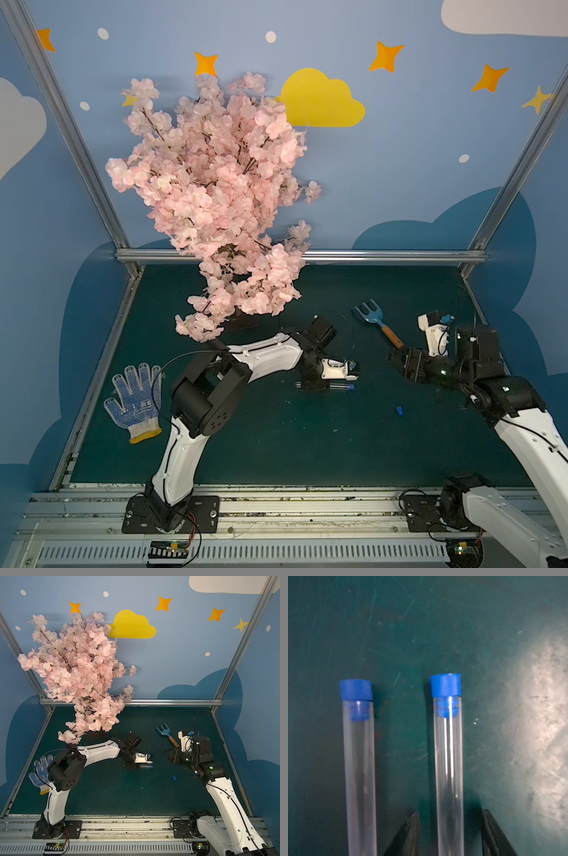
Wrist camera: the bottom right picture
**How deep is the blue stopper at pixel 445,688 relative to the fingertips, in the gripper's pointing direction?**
19 mm

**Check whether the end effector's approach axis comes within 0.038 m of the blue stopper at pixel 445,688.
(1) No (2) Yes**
1

